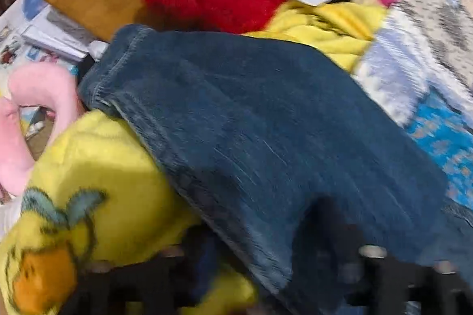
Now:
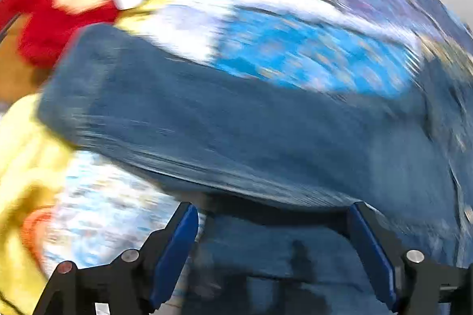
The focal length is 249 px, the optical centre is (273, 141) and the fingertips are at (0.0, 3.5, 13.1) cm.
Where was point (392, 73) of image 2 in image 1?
out of view
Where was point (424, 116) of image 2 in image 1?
out of view
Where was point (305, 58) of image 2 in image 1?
[454, 165]
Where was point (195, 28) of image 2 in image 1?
[397, 95]
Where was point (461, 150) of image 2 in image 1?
out of view
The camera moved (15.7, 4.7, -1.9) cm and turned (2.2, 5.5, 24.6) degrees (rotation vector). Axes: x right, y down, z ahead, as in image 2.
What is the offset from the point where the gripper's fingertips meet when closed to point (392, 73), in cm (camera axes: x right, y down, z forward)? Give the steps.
Match in image 1: out of view, so can't triangulate
Depth ≈ 28.6 cm
Right of the camera ≈ 15.4 cm
Down from the camera ≈ -8.8 cm
Offset = (right, down, depth) - fingertips = (15.4, -8.8, 28.6) - (0.0, 3.5, 13.1) = (15.4, -12.3, 15.5) cm
Between the fingers? no
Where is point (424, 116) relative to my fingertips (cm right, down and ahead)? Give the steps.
Match in image 1: out of view, so can't triangulate
Depth ≈ 24.9 cm
Right of the camera ≈ 17.5 cm
Down from the camera ≈ -2.9 cm
Offset = (right, down, depth) - fingertips = (17.5, -2.9, 24.9) - (0.0, 3.5, 13.1) = (17.5, -6.4, 11.8) cm
Between the fingers? no
